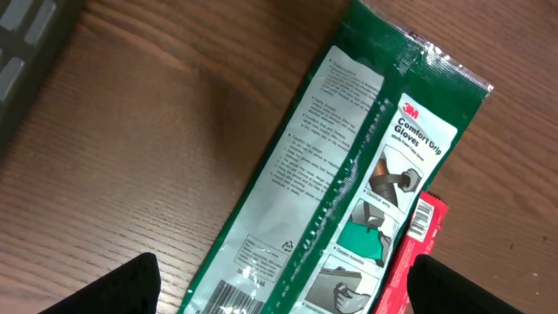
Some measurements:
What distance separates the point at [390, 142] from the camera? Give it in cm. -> About 24.4 cm.
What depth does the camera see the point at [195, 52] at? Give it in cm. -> The depth is 23.4 cm.
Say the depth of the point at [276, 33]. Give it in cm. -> Around 24.5 cm.
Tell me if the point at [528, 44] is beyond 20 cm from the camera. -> Yep
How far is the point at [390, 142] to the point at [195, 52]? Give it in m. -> Approximately 0.165 m.
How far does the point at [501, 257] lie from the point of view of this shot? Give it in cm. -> Depth: 28.0 cm.
